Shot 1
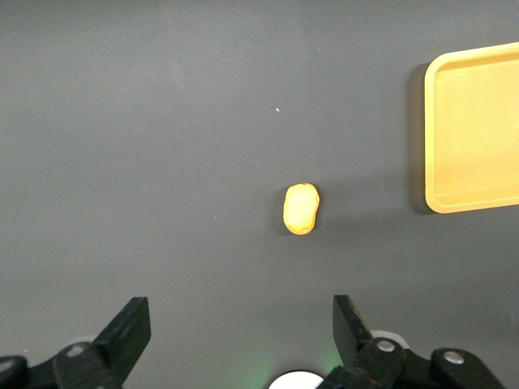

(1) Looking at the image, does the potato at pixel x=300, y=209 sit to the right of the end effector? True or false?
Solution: true
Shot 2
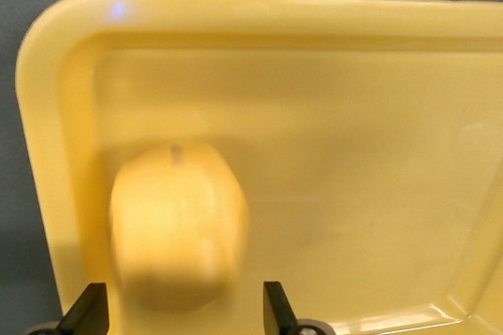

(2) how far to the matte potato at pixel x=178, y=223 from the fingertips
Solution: 0.043 meters
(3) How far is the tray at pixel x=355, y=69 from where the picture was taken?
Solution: 0.180 meters
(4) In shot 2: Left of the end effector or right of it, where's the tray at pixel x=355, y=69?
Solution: right
